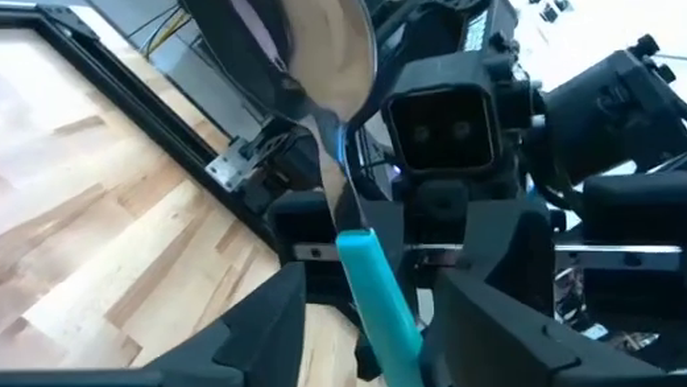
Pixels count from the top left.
Question: what move, relative to the hand itself, reaches the handle near (x=384, y=312)
Give it in centimeters.
Answer: Right 0.4cm, down 1.1cm, forward 0.4cm.

